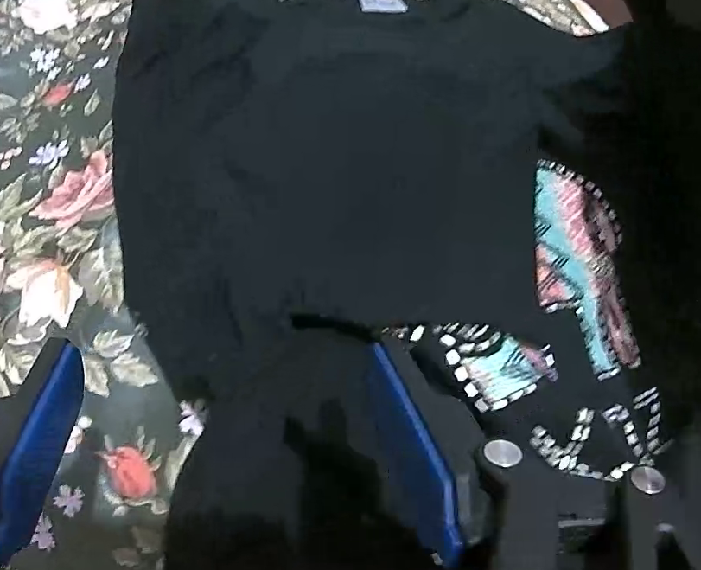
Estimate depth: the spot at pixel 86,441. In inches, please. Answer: ~6.7 inches
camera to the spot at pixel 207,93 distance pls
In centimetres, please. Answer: ~23.3 centimetres
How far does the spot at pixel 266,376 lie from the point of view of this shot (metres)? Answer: ~0.165 metres
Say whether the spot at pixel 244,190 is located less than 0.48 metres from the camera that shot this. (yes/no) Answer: yes
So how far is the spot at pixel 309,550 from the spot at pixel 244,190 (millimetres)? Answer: ~134 millimetres
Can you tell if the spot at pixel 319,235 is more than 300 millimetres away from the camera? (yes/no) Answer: no
